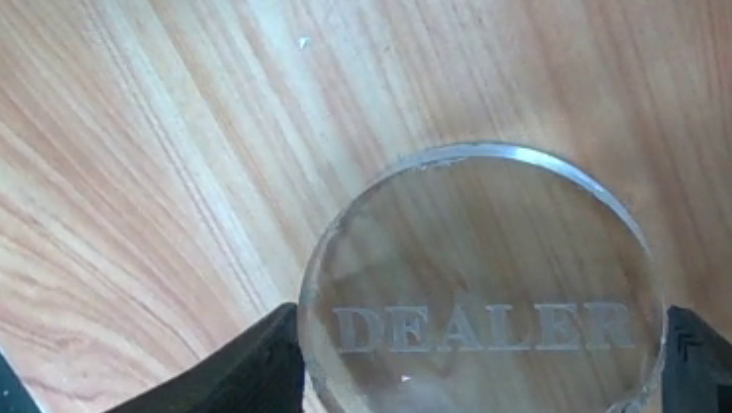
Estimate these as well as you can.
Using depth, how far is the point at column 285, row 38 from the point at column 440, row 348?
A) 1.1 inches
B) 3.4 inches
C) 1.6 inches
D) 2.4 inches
D)
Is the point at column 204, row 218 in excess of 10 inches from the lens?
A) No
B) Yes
A)
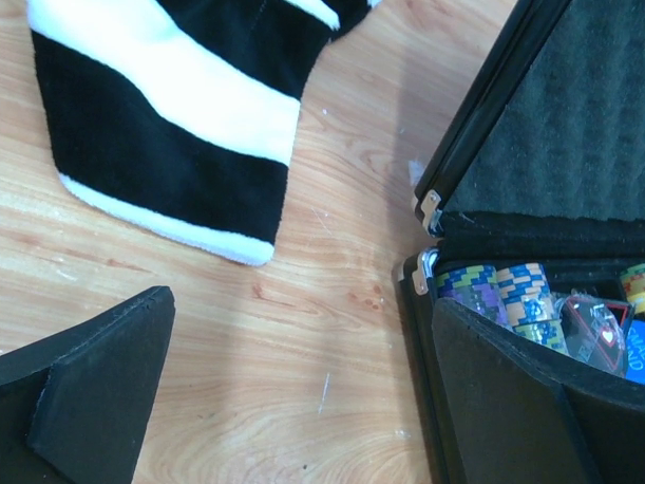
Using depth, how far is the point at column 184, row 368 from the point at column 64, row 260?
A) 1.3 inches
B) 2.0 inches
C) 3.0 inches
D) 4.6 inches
C)
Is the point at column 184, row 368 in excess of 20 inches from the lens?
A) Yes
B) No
B)
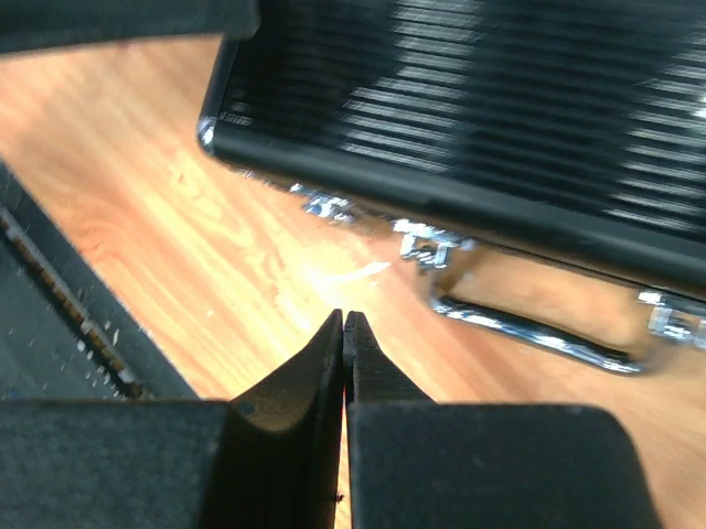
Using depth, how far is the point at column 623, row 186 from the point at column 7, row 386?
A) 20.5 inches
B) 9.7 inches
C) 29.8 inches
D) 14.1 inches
D)
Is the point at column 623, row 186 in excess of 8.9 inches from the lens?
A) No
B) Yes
A)
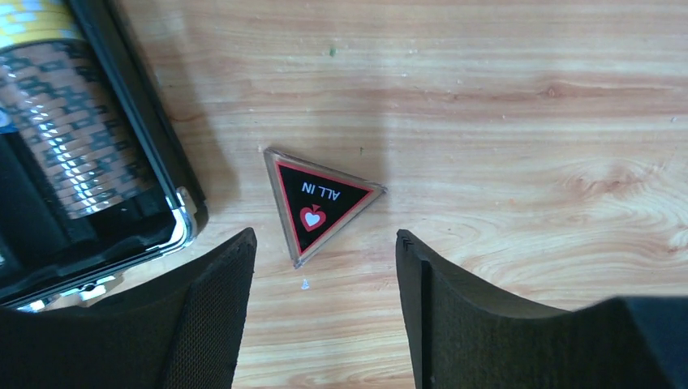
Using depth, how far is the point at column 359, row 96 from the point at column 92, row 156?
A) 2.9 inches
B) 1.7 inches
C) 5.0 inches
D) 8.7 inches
C)
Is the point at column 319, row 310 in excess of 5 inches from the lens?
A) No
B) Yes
B)
